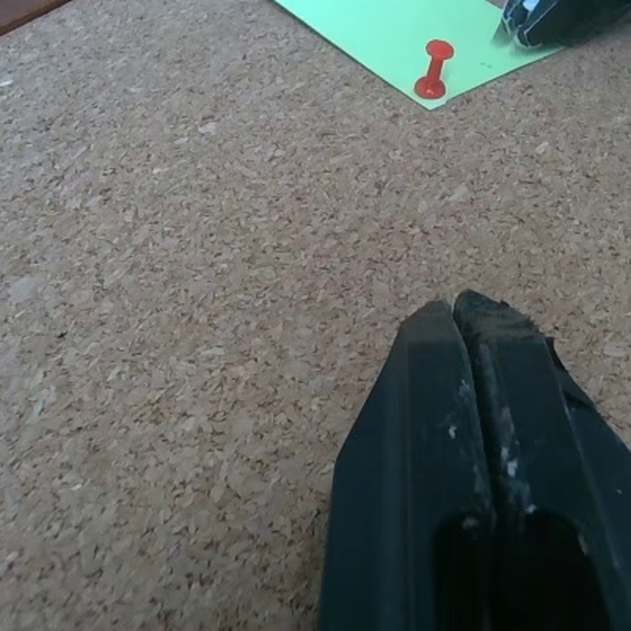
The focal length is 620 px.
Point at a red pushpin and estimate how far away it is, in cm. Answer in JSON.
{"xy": [430, 87], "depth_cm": 15.3}
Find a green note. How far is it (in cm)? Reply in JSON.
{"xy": [382, 5], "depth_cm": 18.1}
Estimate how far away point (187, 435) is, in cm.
9.3
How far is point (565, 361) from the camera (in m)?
0.10
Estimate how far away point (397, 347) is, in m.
0.09
